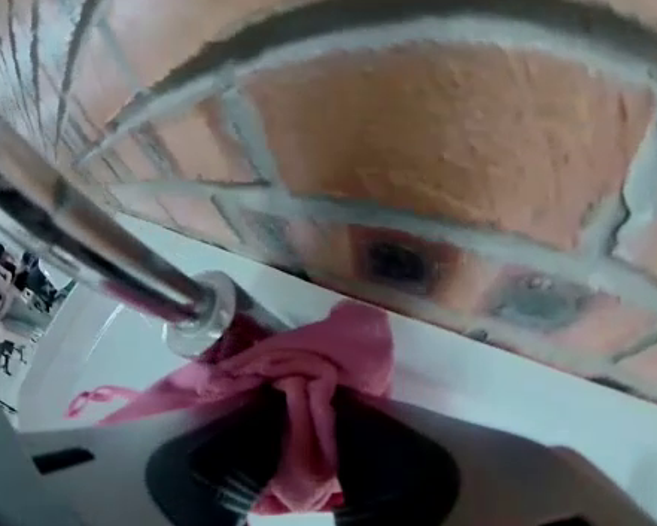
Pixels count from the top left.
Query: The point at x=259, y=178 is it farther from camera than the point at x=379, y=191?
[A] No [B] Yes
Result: [B] Yes
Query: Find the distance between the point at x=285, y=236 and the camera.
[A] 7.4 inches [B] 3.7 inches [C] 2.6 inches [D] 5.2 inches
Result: [D] 5.2 inches
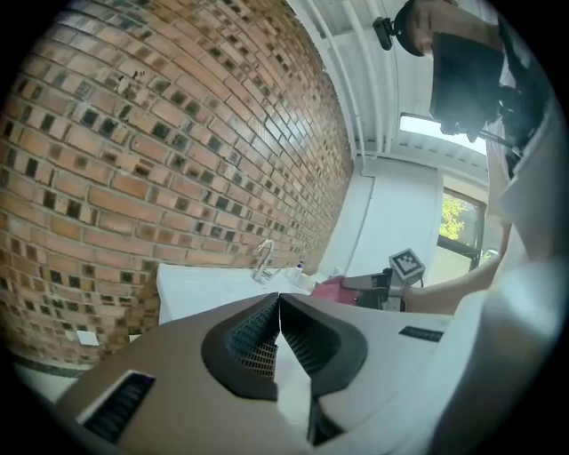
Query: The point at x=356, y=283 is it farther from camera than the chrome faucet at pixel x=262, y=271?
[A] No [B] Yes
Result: [A] No
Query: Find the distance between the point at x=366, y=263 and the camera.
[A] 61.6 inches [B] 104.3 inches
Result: [A] 61.6 inches
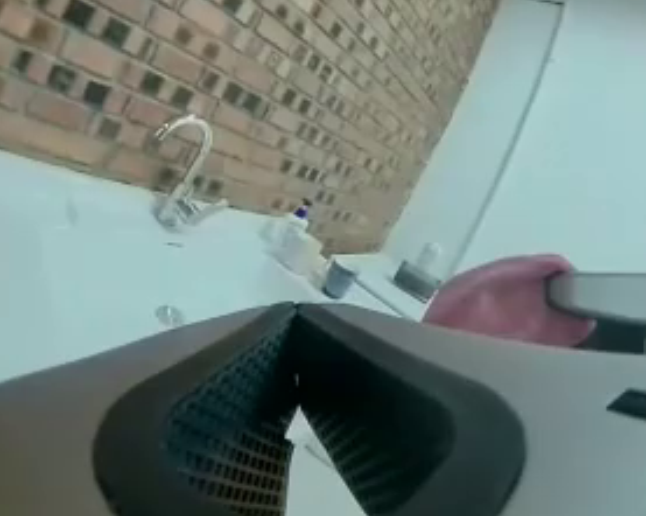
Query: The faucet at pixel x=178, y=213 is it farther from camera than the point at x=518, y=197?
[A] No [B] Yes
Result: [A] No
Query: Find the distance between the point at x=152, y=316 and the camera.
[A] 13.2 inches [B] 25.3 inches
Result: [B] 25.3 inches
